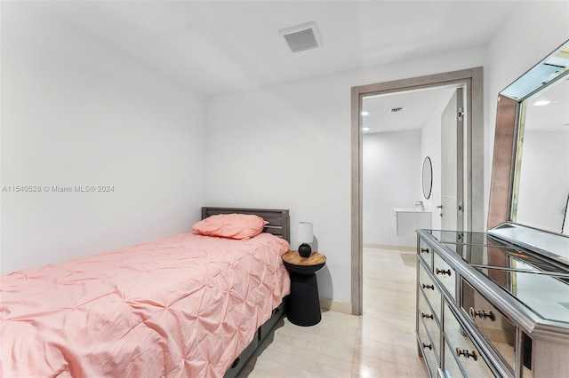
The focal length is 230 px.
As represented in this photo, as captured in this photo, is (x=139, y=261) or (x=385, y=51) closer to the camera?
(x=139, y=261)

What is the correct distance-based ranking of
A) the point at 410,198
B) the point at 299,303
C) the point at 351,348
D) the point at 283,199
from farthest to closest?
the point at 410,198, the point at 283,199, the point at 299,303, the point at 351,348

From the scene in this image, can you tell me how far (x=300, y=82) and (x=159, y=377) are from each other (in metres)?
2.62

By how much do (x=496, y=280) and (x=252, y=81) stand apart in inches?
103

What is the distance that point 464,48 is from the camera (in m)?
1.96

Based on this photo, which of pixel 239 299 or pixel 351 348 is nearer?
pixel 239 299

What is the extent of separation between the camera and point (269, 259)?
1957 millimetres

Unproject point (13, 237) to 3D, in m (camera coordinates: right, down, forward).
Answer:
(-1.66, 0.30, 1.39)

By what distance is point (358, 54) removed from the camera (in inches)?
81.2

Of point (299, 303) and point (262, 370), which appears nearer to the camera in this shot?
point (262, 370)

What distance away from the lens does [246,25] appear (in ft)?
5.60

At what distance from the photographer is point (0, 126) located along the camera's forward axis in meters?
1.35

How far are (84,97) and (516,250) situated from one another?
9.83 feet

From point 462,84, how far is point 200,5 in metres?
2.23

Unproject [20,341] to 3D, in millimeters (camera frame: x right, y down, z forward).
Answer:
(-839, 484, 719)

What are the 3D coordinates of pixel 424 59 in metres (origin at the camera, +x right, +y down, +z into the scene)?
(1.29, -1.19, 2.09)

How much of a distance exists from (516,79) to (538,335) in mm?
1488

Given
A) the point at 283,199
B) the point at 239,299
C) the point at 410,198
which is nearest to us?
the point at 239,299

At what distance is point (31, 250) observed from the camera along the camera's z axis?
4.80 feet

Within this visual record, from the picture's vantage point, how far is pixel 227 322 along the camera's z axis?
131cm

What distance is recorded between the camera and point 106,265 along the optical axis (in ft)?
4.69

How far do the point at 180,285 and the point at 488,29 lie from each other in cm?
275

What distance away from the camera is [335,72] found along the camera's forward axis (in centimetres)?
237
